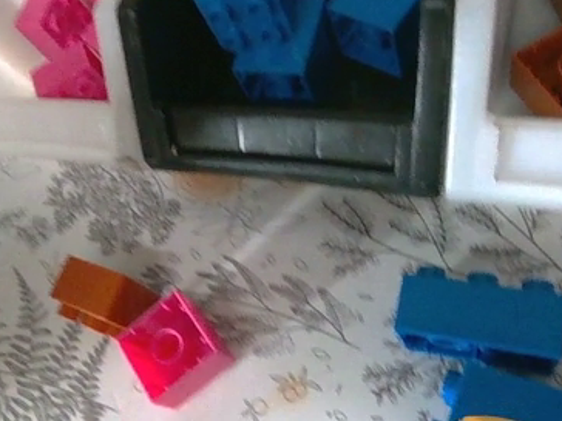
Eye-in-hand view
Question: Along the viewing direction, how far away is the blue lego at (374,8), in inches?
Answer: 9 inches

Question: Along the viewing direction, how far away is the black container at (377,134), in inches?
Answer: 8 inches

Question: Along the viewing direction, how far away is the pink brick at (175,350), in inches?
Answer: 9 inches

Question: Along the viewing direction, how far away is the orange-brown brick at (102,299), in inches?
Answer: 9 inches

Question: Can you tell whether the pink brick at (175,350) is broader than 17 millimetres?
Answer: yes

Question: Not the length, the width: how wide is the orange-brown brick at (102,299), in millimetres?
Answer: 36 millimetres

